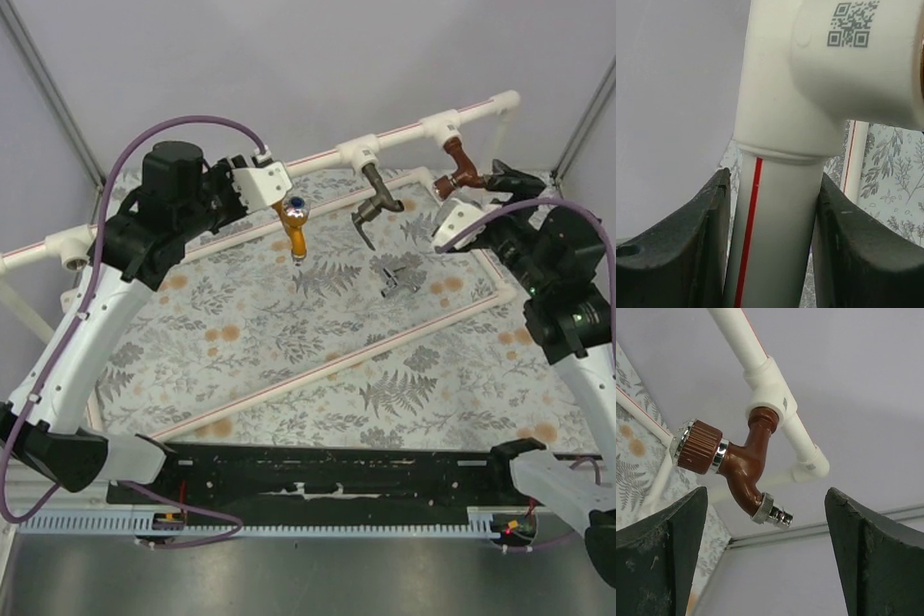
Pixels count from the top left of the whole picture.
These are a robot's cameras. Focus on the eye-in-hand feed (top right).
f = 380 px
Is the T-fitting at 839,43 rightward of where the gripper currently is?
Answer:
yes
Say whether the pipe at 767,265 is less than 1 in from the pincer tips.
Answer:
no
